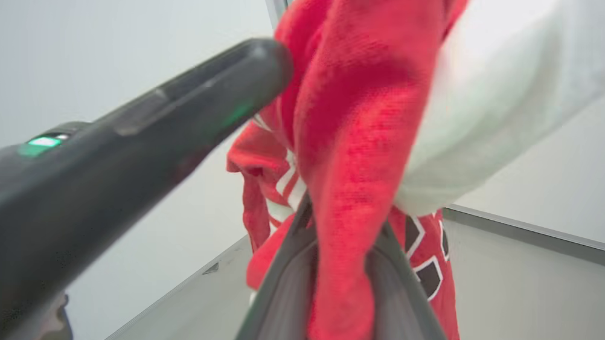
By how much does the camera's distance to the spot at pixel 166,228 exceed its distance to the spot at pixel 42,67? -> 22.2 centimetres
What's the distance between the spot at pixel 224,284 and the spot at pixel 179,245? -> 17.3 centimetres
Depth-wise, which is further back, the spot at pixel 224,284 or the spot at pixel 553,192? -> The spot at pixel 224,284
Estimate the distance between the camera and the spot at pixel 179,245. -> 77.4 centimetres
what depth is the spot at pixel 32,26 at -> 50.0 centimetres
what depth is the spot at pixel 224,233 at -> 85.9 centimetres
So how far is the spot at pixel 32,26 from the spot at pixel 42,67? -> 6.5 centimetres
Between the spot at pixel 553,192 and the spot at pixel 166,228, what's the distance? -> 89.6 centimetres
